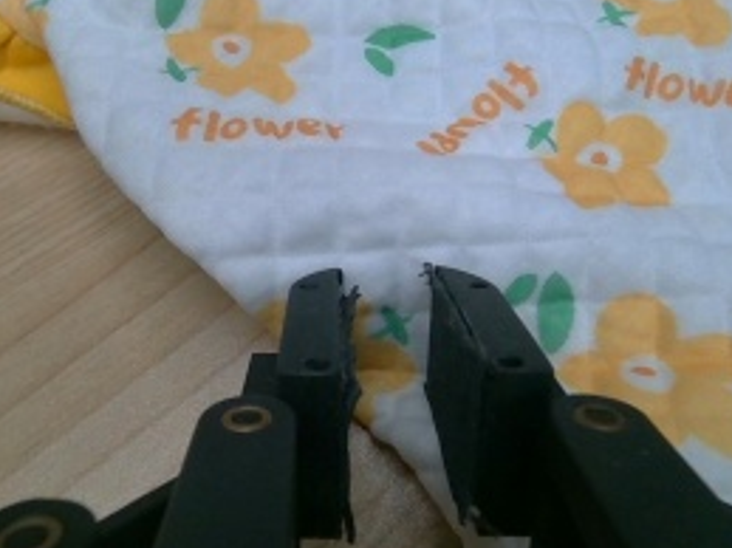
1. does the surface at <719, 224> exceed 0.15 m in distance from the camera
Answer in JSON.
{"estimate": false}
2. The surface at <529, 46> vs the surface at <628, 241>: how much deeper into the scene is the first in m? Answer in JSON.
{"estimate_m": 0.033}
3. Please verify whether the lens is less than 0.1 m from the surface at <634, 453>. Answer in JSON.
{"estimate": true}
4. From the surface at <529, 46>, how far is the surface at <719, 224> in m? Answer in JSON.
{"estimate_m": 0.052}
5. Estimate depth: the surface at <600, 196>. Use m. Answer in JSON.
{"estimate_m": 0.101}
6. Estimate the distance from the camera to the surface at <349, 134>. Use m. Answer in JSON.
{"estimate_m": 0.103}
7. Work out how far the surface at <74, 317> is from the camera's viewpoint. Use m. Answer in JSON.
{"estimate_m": 0.115}
